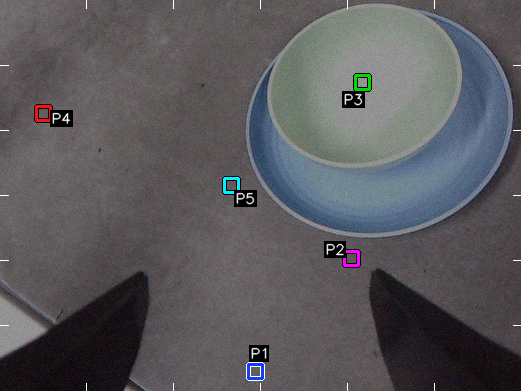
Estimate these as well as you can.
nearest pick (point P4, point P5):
Point P5.
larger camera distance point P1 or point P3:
Point P3.
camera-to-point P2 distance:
34 cm.
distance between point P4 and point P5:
25 cm.
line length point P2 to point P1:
11 cm.
